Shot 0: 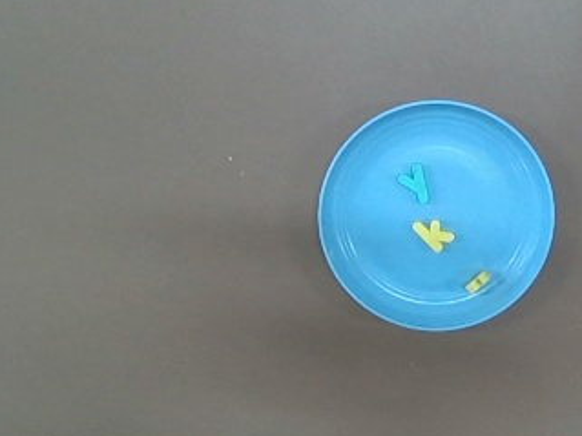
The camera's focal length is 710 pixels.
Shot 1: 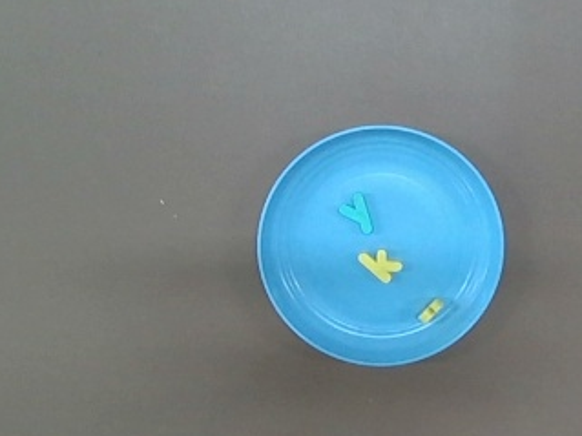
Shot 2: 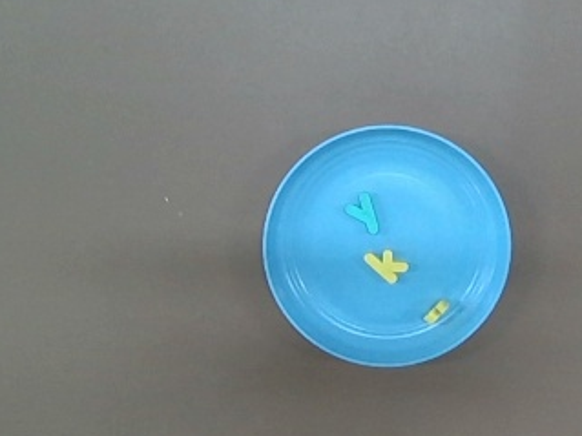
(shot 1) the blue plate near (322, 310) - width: 20 centimeters
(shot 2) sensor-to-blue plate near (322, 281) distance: 58 centimeters
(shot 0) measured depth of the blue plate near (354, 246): 61 centimeters
